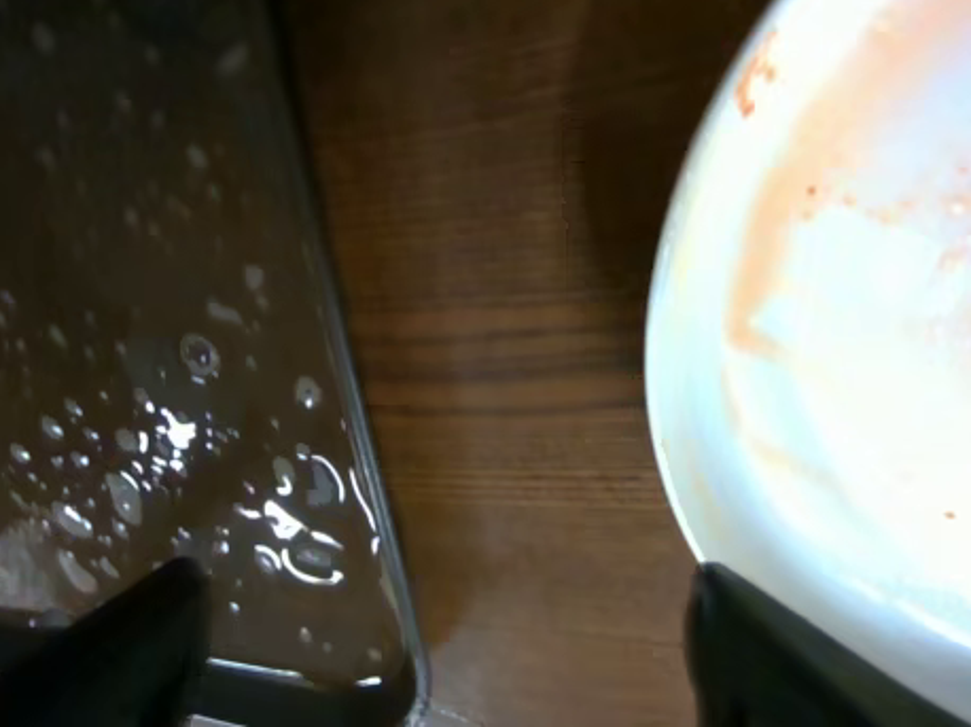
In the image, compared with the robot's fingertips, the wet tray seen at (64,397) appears higher.
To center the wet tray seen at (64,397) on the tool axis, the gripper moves 12.1 centimetres left and 3.5 centimetres down.
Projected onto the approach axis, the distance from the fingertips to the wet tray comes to 11.7 centimetres.
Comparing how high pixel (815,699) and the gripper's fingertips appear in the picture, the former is lower.
